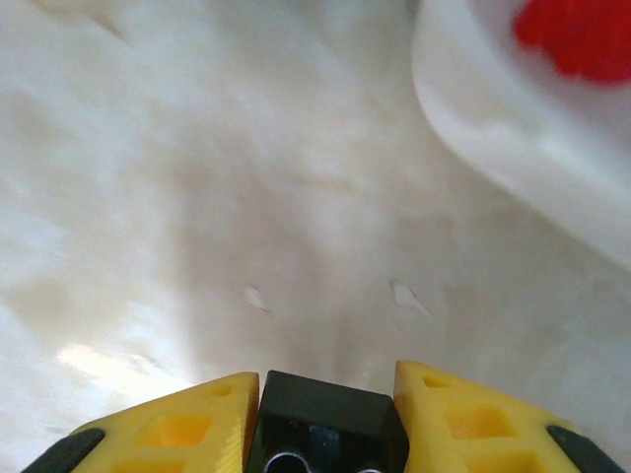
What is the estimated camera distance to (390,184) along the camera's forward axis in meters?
0.135

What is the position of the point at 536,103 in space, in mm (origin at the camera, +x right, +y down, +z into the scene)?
(75, -47, 131)

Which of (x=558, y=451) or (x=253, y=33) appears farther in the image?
(x=253, y=33)

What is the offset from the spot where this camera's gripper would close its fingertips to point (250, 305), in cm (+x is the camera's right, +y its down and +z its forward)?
(-2.3, -1.3, 4.2)

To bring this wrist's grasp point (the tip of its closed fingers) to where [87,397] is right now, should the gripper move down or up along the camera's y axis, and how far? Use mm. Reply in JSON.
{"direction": "down", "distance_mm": 21}

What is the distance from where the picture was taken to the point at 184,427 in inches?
2.61

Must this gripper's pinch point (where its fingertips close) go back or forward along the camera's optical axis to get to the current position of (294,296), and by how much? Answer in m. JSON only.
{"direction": "forward", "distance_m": 0.042}

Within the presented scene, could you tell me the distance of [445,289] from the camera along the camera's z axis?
13.3 centimetres

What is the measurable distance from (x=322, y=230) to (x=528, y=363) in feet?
0.276

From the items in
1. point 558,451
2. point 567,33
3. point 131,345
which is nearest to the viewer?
point 558,451

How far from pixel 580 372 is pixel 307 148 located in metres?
0.121

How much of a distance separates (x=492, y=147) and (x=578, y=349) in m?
0.075

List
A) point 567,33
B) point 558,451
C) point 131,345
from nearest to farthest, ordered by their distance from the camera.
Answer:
point 558,451 → point 567,33 → point 131,345

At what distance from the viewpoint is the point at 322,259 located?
135 mm

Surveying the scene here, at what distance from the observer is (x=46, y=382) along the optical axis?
13.7cm

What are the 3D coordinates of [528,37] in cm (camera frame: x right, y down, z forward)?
(6.9, -6.6, 12.5)

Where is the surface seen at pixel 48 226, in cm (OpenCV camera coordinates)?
(-9.7, -0.5, 13.9)

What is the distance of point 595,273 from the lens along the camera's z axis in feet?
0.432

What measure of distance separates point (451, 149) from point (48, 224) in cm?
14.6

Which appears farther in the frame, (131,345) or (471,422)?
(131,345)

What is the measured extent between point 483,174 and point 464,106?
2.4 centimetres

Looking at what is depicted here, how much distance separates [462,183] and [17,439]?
7.15 inches

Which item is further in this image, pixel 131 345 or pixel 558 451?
pixel 131 345

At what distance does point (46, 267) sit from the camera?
139 millimetres

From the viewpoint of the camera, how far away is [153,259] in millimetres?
137

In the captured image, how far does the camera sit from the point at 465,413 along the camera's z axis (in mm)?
68

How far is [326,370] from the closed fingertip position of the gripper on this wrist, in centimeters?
4.2
